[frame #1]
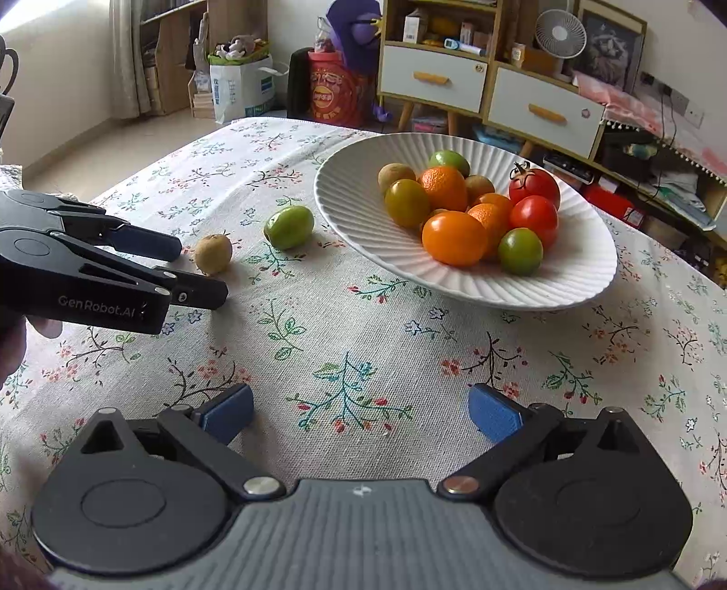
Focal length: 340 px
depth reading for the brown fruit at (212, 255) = 7.6 inches
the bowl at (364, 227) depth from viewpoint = 7.3 inches
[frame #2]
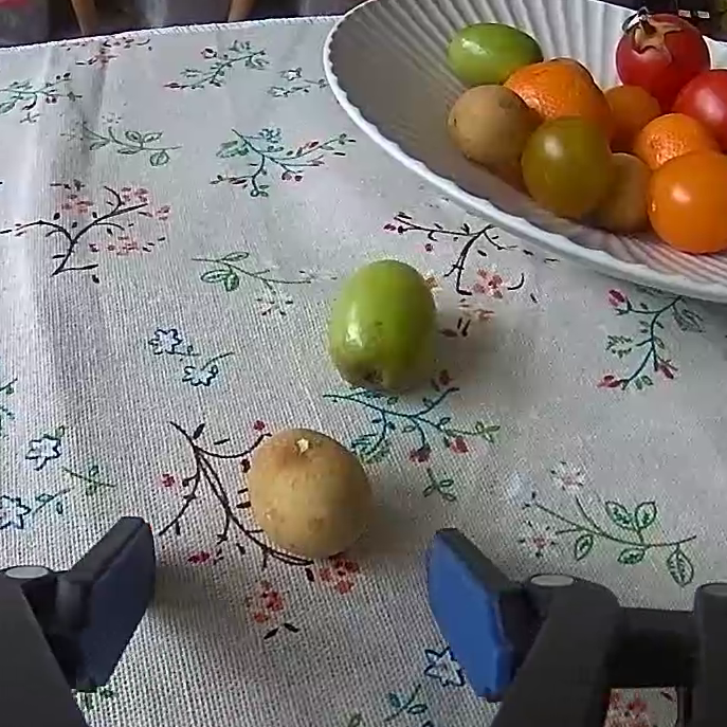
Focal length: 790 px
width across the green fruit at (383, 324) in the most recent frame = 1.0 inches
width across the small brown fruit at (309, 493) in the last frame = 1.0 inches
